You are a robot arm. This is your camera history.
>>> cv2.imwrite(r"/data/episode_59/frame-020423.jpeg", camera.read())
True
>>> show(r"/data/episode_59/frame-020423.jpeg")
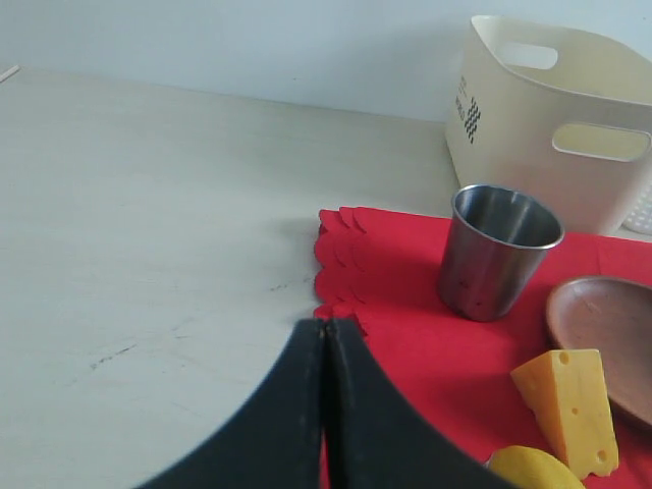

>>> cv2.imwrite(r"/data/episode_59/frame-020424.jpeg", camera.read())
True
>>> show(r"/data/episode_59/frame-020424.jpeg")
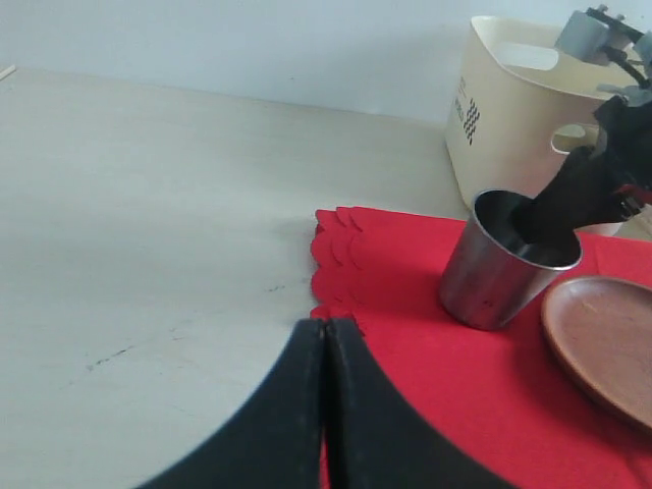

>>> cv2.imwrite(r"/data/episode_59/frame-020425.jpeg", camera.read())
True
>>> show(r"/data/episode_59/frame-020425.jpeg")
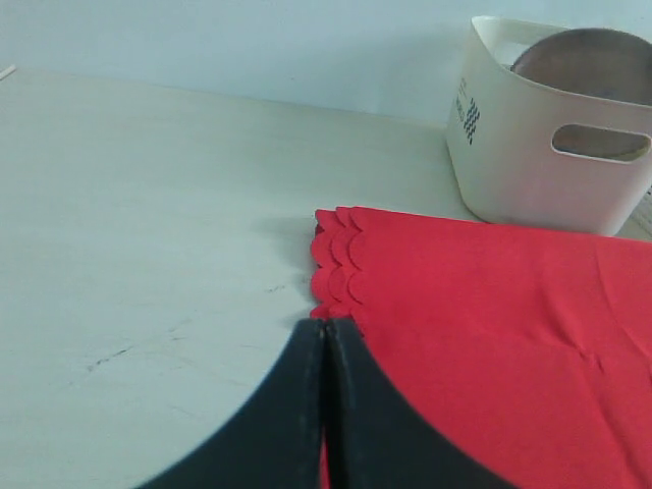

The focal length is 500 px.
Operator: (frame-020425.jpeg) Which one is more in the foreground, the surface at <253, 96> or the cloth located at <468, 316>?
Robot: I'd say the cloth located at <468, 316>.
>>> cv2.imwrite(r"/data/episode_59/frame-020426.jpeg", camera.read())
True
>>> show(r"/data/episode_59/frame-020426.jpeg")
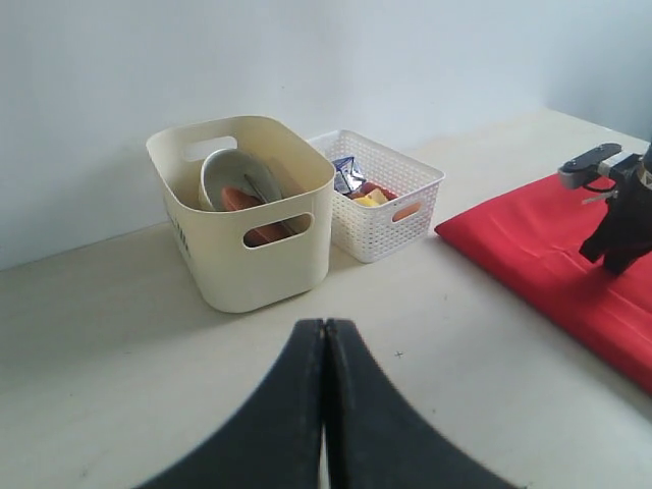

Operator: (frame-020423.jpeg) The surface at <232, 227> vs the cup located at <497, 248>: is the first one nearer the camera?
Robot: no
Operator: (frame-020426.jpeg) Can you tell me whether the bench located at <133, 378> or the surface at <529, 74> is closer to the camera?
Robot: the bench located at <133, 378>
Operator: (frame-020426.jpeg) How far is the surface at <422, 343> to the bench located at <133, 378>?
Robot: approx 28.7 cm
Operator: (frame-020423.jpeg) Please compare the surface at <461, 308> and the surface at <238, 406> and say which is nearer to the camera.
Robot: I'd say the surface at <238, 406>.
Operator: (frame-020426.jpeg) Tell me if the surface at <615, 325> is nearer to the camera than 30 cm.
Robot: no
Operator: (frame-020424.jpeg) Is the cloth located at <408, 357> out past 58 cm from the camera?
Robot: no
